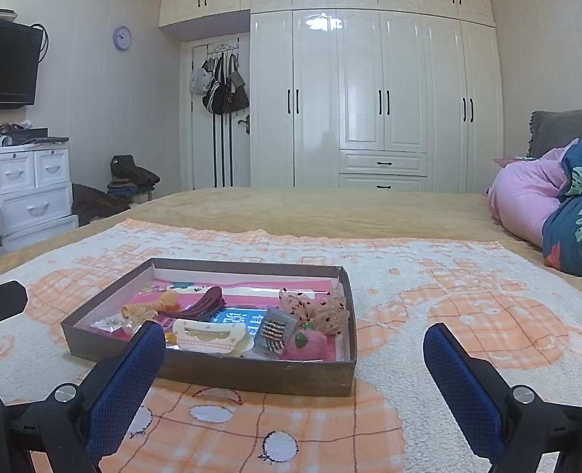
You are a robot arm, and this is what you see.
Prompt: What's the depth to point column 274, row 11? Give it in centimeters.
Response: I'd estimate 243.9 cm.

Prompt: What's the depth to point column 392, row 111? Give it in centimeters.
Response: I'd estimate 253.9 cm.

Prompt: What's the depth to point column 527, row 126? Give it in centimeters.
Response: I'd estimate 195.6 cm.

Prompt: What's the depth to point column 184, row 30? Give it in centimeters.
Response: I'd estimate 276.8 cm.

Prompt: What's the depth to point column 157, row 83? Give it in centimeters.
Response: I'd estimate 279.1 cm.

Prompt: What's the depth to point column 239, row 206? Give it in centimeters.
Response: I'd estimate 120.1 cm.

